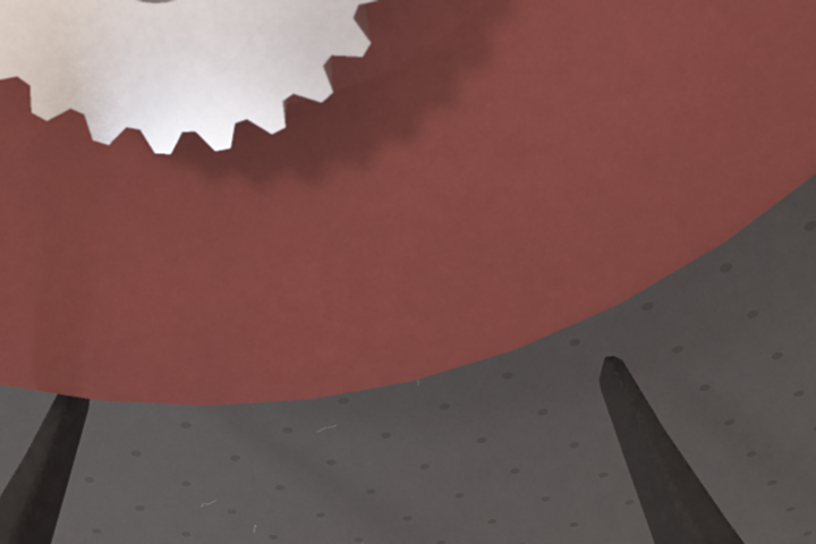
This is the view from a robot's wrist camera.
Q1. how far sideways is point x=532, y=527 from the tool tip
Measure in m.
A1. Right by 0.048 m

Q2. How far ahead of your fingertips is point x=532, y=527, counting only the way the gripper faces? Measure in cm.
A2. 1.8 cm

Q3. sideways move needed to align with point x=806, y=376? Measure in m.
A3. Right by 0.097 m

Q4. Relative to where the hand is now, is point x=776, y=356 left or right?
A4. Right

